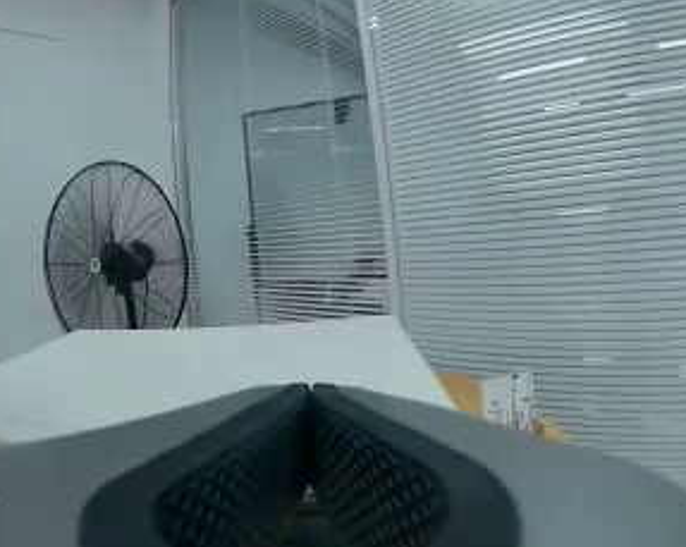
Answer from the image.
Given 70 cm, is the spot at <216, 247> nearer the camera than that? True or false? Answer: False.
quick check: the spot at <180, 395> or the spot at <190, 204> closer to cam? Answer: The spot at <180, 395>.
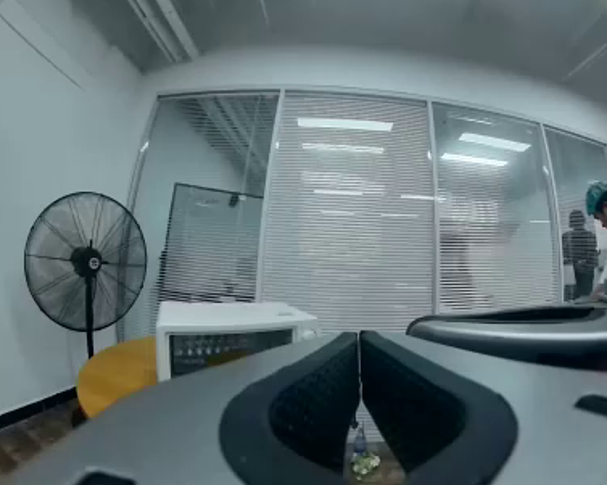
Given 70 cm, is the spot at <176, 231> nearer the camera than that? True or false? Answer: False.
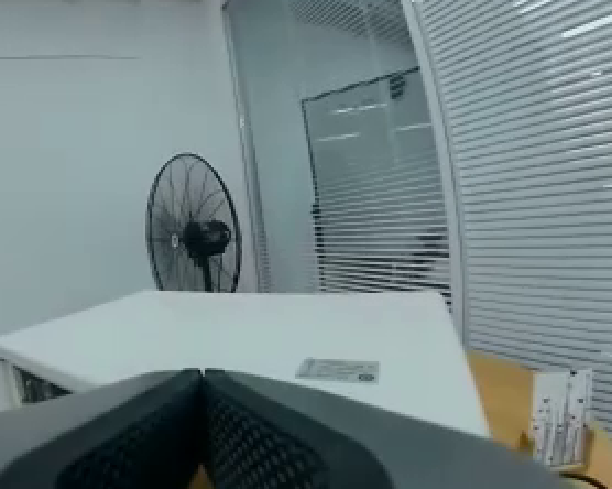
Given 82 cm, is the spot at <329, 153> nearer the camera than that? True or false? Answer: False.
